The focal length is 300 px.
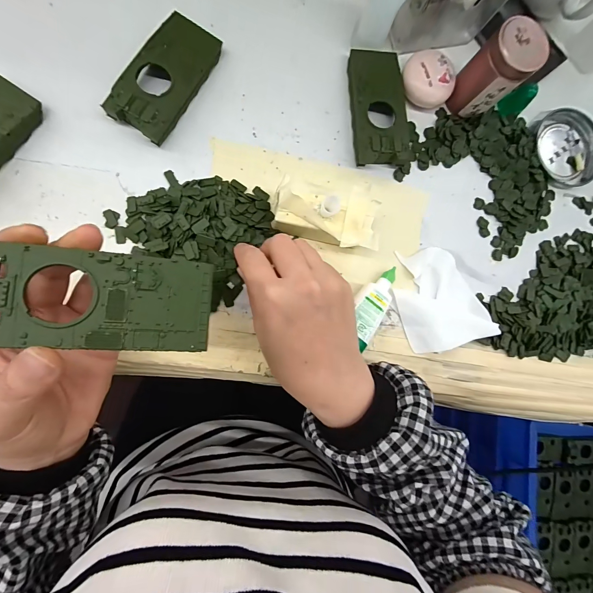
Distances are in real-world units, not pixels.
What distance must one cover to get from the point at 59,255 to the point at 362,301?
203 millimetres

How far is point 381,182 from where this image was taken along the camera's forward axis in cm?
28.7

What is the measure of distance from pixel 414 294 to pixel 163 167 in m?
0.25

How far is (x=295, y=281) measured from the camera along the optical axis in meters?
0.18

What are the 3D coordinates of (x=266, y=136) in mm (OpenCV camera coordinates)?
(-27, -142, 270)

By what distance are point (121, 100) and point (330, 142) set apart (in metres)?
0.17

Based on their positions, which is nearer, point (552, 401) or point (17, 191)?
point (17, 191)

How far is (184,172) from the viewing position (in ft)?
0.83

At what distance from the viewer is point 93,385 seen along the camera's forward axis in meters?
0.19

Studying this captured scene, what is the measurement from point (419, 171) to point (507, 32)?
111mm

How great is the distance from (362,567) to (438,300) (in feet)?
0.70

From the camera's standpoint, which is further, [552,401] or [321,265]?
[552,401]

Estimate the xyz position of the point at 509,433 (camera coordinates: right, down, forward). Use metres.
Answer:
(0.398, 0.257, 0.575)

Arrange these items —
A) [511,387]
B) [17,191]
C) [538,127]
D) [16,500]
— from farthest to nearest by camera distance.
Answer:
[538,127] → [511,387] → [17,191] → [16,500]

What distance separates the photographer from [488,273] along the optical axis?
0.30m

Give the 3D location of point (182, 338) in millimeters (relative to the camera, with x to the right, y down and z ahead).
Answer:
(-56, 21, 148)

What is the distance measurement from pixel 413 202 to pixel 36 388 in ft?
1.00

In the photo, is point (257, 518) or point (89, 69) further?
point (89, 69)

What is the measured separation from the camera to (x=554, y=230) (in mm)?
322

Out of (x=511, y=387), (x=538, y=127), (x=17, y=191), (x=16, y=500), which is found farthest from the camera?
(x=538, y=127)

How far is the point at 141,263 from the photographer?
0.470ft

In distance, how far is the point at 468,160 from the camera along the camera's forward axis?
0.31 meters

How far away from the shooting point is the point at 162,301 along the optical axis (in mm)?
145
